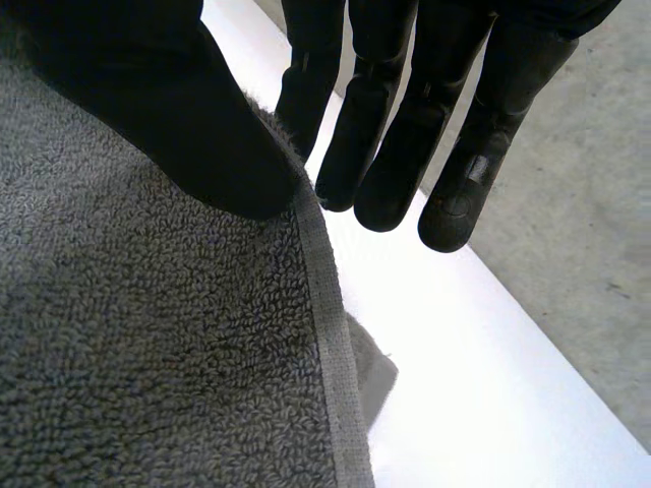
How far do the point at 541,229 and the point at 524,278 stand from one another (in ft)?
0.240

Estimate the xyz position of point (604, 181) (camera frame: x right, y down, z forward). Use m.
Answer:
(0.355, -0.075, 0.498)

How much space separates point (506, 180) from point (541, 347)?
229mm

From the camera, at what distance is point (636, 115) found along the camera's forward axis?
0.471 meters

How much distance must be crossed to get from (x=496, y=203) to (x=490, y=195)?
1.4 cm

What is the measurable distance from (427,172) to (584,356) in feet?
1.104

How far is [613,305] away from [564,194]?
0.157 metres

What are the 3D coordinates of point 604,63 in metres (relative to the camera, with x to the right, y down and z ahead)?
(0.341, -0.214, 0.478)

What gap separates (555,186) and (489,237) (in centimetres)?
10.9

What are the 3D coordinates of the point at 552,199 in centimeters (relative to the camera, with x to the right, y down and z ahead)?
(30.8, -5.5, 53.1)

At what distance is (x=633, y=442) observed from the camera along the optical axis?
514 mm

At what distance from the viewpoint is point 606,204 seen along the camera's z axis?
501 millimetres

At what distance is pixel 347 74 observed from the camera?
2.137ft

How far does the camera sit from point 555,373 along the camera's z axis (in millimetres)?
503

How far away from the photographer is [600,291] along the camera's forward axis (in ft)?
1.707

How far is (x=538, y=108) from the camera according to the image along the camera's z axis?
0.522 metres

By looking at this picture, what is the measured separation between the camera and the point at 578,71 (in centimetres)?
49.3

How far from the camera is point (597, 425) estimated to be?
0.482m
